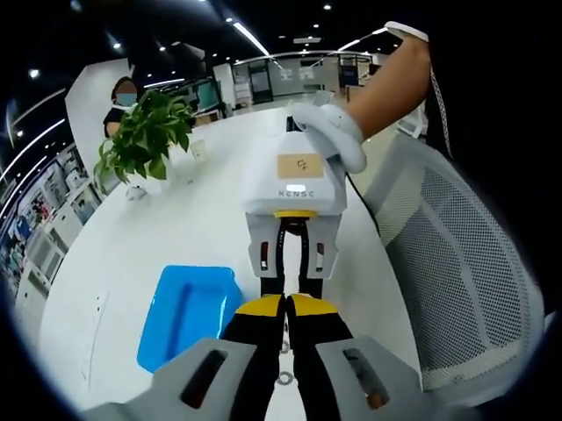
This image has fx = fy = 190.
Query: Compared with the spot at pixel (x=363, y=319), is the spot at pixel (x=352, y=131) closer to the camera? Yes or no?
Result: Yes
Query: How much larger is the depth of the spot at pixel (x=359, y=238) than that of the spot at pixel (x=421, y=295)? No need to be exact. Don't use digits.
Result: Nine centimetres
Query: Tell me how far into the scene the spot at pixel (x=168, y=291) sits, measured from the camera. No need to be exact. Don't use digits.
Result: Twenty-two centimetres
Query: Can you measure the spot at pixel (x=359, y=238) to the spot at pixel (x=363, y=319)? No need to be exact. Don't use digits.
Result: Fourteen centimetres
